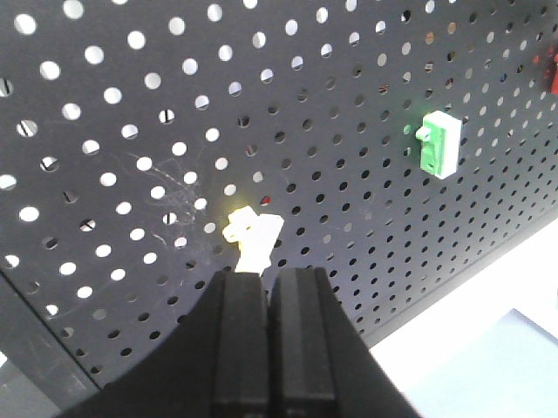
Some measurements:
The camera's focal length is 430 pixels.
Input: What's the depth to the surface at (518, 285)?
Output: around 388 millimeters
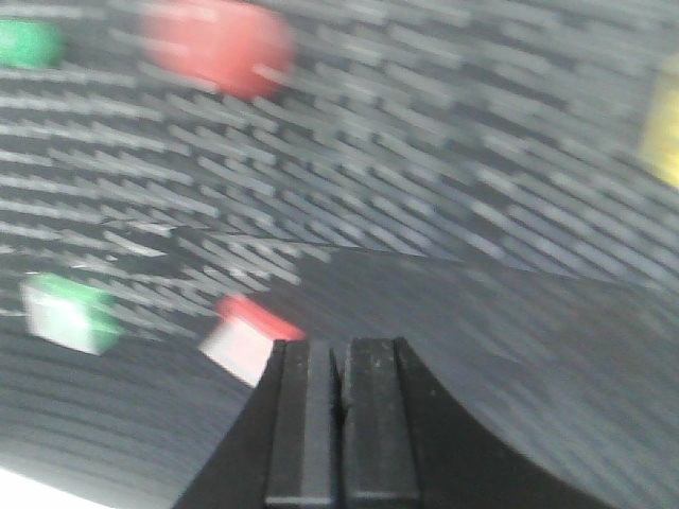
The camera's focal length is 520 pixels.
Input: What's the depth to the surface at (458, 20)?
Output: around 238 millimeters
